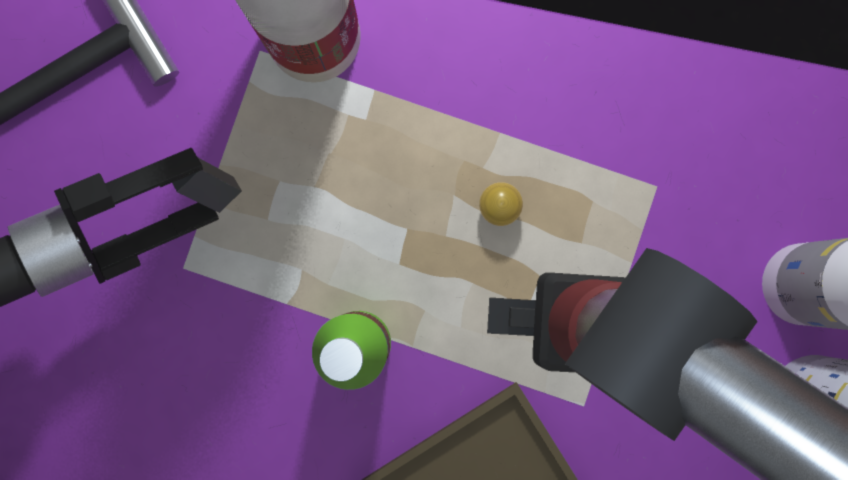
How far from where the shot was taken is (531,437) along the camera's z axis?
3.274 feet

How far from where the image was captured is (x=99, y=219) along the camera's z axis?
3.307 feet

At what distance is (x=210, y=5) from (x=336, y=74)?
0.448 feet

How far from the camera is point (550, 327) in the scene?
0.625 metres

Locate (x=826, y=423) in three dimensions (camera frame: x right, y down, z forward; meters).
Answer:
(0.169, 0.077, 0.455)

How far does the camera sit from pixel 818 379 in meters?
0.909

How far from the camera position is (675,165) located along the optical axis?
1013 millimetres

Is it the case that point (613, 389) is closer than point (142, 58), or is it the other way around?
point (613, 389)

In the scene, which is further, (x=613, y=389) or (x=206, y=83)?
(x=206, y=83)

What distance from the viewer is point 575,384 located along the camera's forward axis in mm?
1003

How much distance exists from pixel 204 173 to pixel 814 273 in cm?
50.4

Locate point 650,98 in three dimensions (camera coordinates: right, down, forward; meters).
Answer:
(0.212, -0.132, 1.015)

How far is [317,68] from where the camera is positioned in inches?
37.57

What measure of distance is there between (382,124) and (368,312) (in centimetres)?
17.5

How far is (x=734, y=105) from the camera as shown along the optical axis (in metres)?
1.016

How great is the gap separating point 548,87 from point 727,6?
2.300ft

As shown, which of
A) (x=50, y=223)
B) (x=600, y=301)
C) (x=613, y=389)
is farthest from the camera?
(x=50, y=223)
